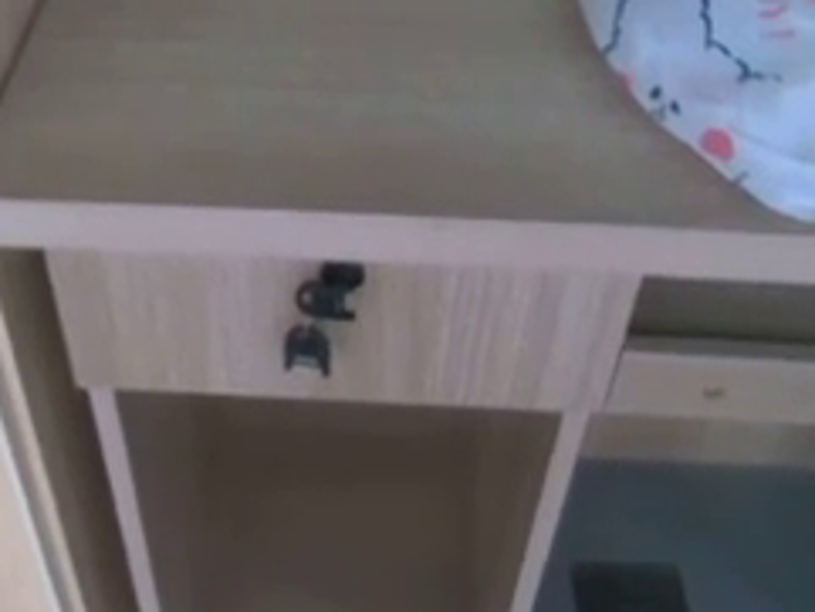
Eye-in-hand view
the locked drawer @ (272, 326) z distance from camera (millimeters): 540
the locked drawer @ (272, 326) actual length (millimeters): 272
